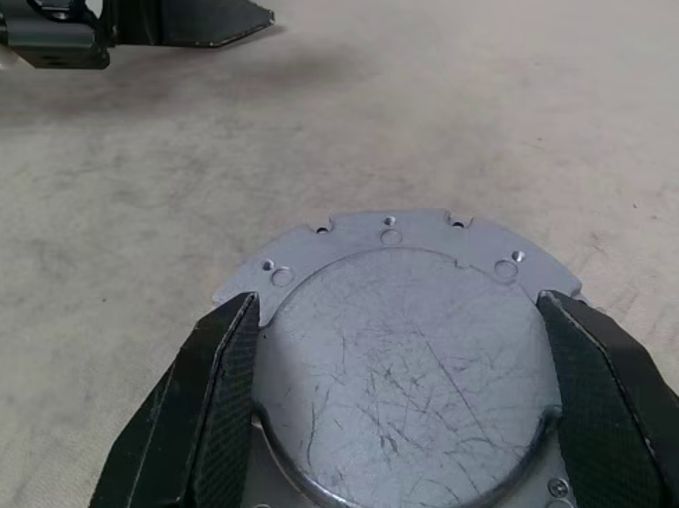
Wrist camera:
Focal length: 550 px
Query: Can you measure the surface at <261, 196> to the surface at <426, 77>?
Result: 9cm
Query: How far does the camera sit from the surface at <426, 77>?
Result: 23cm
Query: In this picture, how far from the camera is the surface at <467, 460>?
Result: 9cm
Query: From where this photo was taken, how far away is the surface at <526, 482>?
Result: 9cm
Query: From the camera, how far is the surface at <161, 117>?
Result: 21cm
